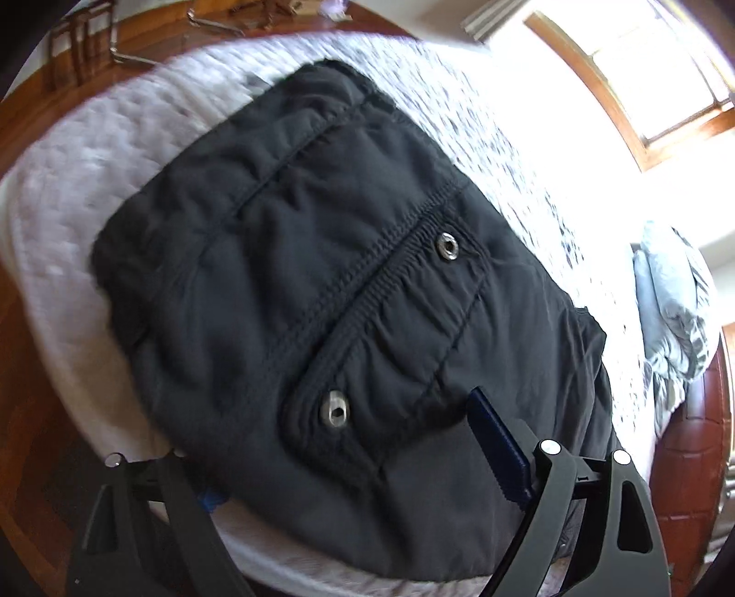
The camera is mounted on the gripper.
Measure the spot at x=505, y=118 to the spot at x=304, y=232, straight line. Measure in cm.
61.0 cm
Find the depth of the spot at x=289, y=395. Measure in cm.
9.6 cm
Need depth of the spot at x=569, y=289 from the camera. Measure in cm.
34.1 cm
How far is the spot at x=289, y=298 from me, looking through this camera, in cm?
10.1 cm
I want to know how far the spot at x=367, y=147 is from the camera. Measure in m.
0.127 m
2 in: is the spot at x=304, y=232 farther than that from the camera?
Yes
